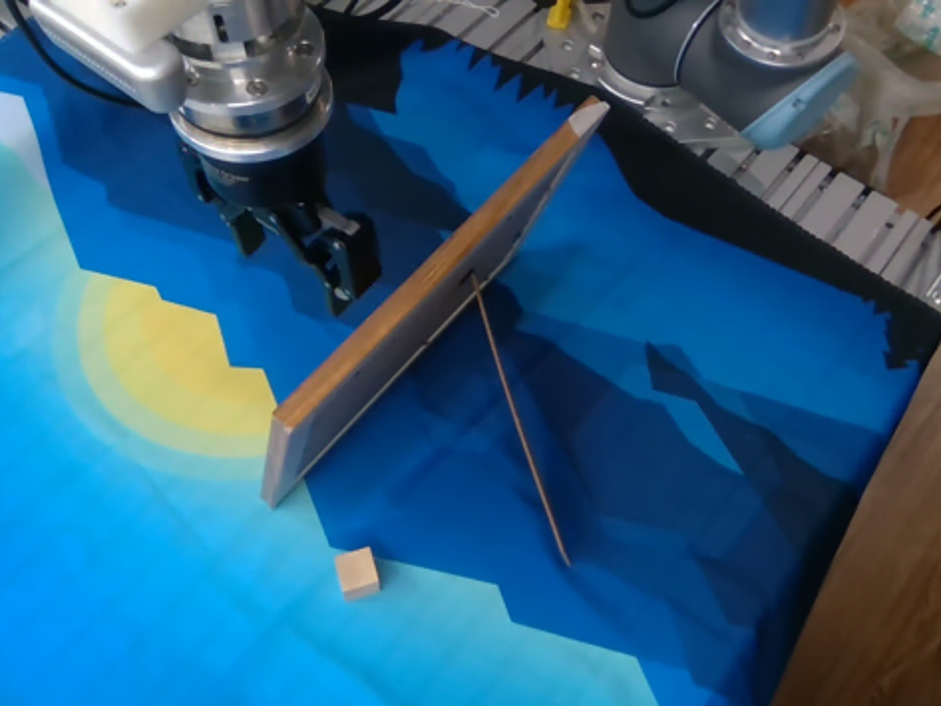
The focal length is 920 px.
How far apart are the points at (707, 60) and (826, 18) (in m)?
0.129
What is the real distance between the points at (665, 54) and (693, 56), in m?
0.035
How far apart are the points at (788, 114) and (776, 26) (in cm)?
8.7
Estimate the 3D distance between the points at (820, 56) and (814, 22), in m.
0.042
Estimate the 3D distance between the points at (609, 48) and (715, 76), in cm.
14.9
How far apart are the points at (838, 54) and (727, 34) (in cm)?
10.1
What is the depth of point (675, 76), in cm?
93.4
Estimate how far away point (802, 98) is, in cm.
84.1
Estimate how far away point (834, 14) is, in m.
0.786
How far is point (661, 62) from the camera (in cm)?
93.7
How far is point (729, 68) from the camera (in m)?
0.863
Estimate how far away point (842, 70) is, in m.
0.840
